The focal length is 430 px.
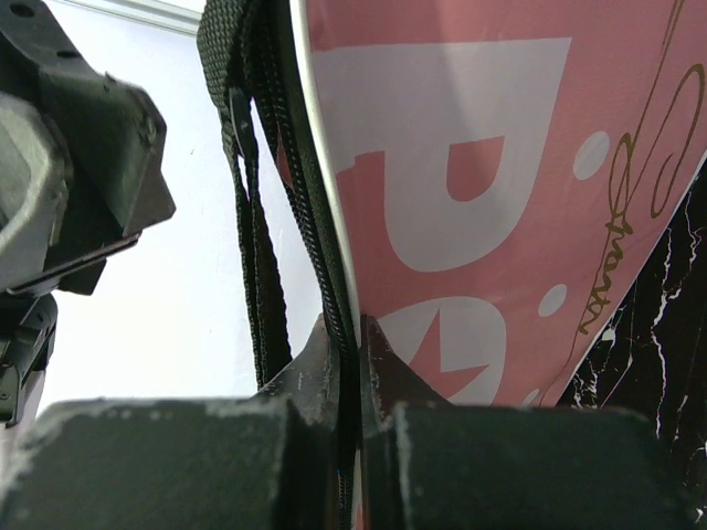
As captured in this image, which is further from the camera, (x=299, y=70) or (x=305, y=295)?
(x=305, y=295)

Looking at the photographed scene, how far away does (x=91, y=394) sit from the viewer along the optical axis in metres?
0.716

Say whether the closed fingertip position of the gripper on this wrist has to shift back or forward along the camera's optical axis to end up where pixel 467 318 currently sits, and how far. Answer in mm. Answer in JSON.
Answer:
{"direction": "forward", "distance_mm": 36}

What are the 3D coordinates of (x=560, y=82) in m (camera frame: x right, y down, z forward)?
(0.071, -0.065, 0.149)

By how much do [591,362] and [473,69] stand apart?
0.699ft

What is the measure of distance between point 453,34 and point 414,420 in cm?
12.0

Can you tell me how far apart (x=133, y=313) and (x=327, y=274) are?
0.721 meters

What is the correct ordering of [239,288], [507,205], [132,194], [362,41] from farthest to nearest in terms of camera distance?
[239,288], [507,205], [132,194], [362,41]

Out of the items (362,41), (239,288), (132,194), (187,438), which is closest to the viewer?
(187,438)

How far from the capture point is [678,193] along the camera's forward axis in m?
0.219

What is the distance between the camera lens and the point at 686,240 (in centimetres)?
22.2

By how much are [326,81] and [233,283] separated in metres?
0.686

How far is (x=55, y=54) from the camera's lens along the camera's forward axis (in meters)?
0.152

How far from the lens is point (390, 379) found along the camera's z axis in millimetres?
90

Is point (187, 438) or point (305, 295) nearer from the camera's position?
point (187, 438)

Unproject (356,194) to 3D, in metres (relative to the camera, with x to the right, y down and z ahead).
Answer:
(0.000, -0.022, 0.129)

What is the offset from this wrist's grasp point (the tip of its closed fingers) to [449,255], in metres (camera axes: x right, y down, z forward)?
(0.036, -0.025, 0.012)

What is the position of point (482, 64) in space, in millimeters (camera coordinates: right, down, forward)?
(38, -63, 132)

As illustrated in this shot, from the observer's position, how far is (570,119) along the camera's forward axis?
159 millimetres

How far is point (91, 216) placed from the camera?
16.1 cm

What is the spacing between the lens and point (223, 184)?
72.7 centimetres

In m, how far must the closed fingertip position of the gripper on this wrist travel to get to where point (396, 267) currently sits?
0.025

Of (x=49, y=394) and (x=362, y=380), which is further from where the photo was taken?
(x=49, y=394)

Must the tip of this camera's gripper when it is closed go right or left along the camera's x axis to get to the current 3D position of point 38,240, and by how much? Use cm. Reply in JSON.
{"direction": "left", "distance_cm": 9.3}

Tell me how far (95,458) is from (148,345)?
0.785 m

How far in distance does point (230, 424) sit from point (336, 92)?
0.094 m

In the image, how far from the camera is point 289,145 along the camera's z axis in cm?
8.9
